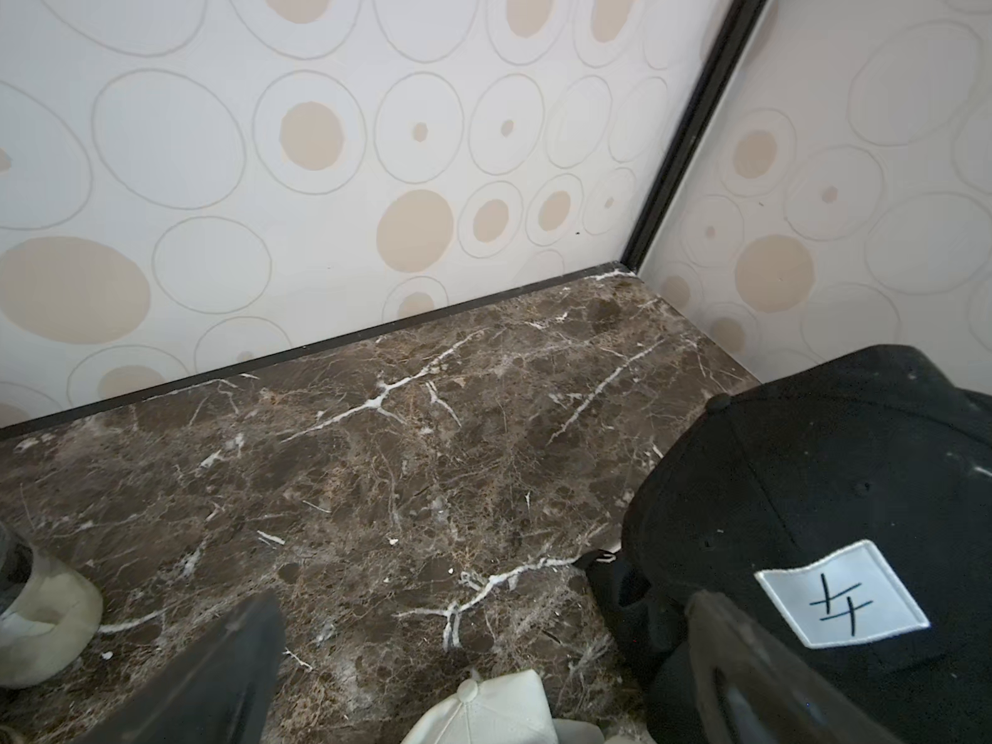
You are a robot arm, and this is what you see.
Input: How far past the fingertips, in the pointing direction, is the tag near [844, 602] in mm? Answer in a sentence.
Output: I'd say 58 millimeters.
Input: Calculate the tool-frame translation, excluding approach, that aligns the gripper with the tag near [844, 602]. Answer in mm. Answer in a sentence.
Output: Go 157 millimeters right and 76 millimeters down.
